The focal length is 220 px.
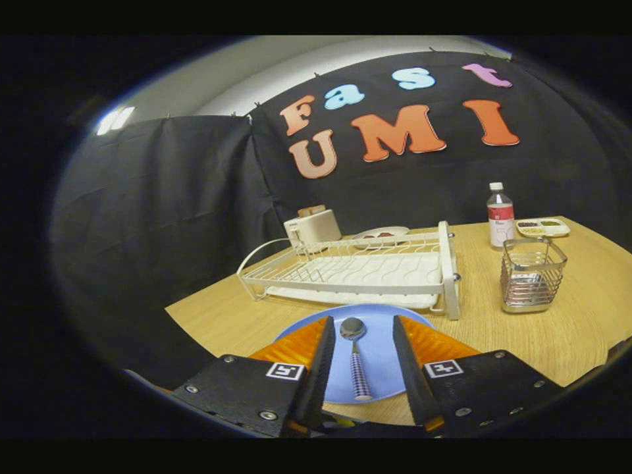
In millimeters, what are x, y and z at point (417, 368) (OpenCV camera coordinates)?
(39, 63, 65)

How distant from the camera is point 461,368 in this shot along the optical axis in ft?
0.17

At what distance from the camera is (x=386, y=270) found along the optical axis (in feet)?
1.40

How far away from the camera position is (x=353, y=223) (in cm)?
99.3

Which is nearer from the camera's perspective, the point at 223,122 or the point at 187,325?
the point at 187,325

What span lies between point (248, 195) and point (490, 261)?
1.22 meters

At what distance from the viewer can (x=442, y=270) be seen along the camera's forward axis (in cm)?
19.9

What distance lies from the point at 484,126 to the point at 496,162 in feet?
0.59

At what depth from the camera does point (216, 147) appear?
1.14m

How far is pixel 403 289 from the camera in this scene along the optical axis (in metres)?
0.25

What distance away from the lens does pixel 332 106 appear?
3.009 feet

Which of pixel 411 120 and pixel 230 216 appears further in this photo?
pixel 230 216

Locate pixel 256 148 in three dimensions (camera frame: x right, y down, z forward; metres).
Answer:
(-0.434, -0.690, 1.334)

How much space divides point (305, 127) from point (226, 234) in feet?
2.60

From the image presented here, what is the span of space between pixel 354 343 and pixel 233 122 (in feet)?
5.23

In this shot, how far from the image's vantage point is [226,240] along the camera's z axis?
1127 mm

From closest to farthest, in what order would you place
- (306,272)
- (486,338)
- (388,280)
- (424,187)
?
(486,338)
(388,280)
(306,272)
(424,187)

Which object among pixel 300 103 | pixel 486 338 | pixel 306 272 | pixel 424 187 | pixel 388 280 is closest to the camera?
pixel 486 338

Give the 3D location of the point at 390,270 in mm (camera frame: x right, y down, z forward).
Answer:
(152, 78, 418)

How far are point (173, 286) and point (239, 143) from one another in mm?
1048

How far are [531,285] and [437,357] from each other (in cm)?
21.1

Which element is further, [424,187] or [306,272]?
[424,187]

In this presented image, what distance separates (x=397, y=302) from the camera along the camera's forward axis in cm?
28.4
